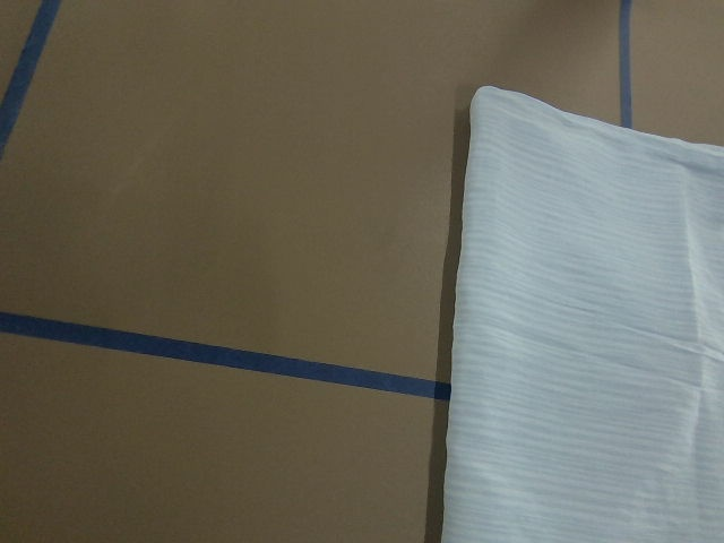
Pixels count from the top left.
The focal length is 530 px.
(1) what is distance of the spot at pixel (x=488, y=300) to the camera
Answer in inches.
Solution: 12.8 in.
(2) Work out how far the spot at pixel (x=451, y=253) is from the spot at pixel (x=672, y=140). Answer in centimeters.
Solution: 21.0 cm.
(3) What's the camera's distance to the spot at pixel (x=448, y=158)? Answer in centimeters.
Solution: 34.8 cm.
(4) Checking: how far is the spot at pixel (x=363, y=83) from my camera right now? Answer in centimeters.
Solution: 34.8 cm.
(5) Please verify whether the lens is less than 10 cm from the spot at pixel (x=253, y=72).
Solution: No.
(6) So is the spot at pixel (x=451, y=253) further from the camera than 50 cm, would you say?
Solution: No.
